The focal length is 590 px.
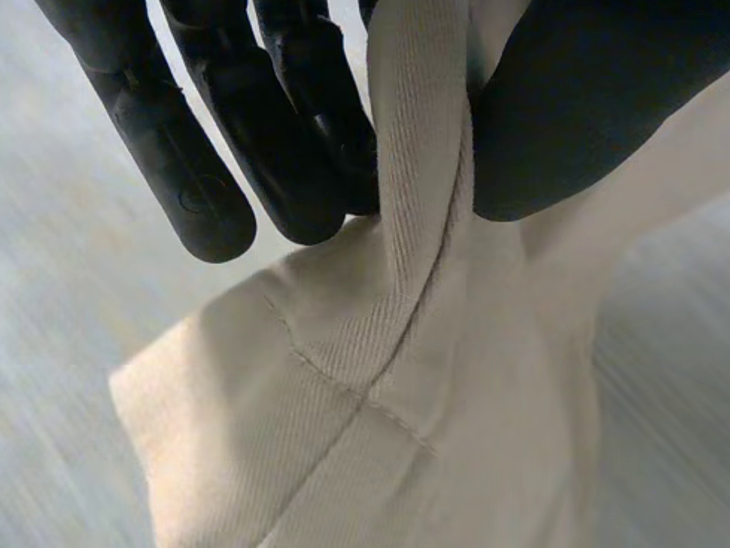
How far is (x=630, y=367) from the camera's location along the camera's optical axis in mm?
546

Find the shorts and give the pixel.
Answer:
(386,410)

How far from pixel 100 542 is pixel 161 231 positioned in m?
0.300

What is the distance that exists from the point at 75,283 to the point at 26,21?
35.4 cm

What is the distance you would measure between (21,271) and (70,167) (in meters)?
0.124

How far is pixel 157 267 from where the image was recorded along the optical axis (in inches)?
23.84

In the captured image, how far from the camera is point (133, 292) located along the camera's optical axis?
23.66 inches

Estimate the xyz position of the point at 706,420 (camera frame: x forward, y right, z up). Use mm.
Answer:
(528, 310, -133)

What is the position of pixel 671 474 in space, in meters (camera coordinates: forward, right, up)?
(0.518, 0.271, -0.177)

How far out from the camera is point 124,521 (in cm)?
54.7

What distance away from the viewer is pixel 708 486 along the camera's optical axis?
1.683ft

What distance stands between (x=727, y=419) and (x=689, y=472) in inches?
2.44

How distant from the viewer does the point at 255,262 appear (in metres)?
0.602

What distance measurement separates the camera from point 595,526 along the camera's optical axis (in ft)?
1.679

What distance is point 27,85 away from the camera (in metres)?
0.680
